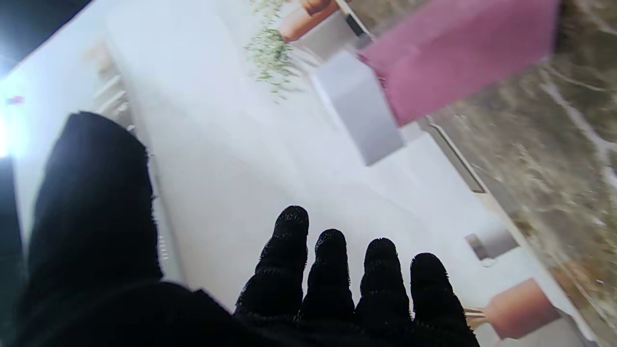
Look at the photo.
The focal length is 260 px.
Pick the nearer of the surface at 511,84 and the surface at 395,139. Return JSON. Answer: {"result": "surface at 395,139"}
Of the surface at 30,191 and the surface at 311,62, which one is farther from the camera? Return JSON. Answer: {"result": "surface at 30,191"}
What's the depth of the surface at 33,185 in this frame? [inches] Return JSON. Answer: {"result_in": 33.7}
